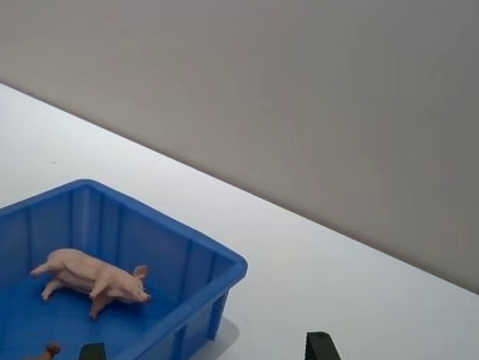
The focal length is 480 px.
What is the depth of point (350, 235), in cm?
56.9
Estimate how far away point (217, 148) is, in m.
0.64
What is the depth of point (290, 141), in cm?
57.2
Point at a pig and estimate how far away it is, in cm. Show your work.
Position in the image: (76, 271)
Edge pixels: (31, 271), (149, 300)
Size in the image = √((149 - 31)² + (300 - 271)²) = 122 px
Physical size ≈ 9.8 cm
Distance from the camera = focal length · physical size / size in the image = 480 · 9.8 / 122 = 38.6 cm
